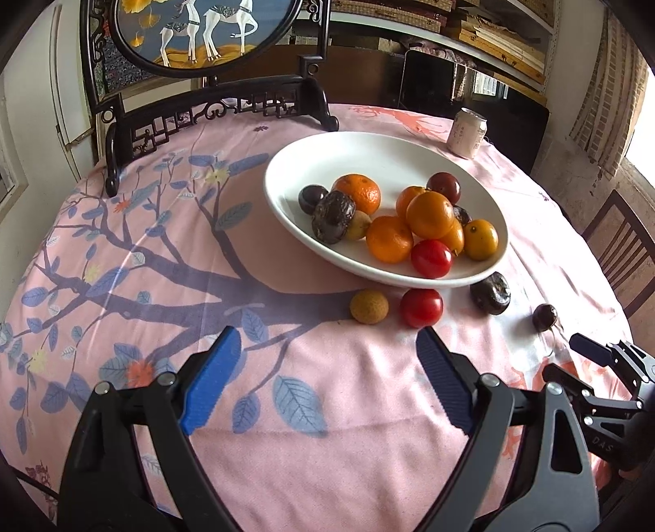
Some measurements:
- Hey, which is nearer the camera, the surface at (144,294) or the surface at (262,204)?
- The surface at (144,294)
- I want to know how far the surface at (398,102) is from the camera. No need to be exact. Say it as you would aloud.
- Ninety-six centimetres
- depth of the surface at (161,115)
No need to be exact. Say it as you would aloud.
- Twenty-eight centimetres
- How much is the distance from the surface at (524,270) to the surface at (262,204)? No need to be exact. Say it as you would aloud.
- Thirty centimetres
